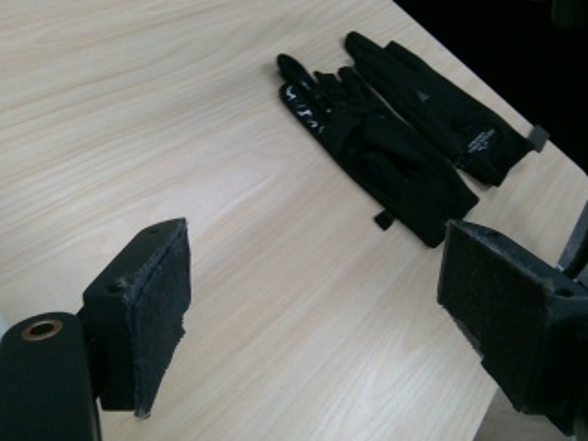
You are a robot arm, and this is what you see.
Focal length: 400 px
**Question:** Say the depth of the spot at x=350, y=236. Give it in cm. A rough figure will do. Number only.
**Answer:** 31

**Question:** the black gloves at x=405, y=138 further than 20 cm from cam
Return a boolean.
**Answer:** True

**Question:** Okay, how far behind the spot at x=576, y=320 does the spot at x=456, y=212 sit, in cm? A rough figure will do. Number only.
**Answer:** 27

**Question:** From where the camera stands, is the spot at x=339, y=272 or the spot at x=421, y=179 closer?
**Answer:** spot at x=339, y=272

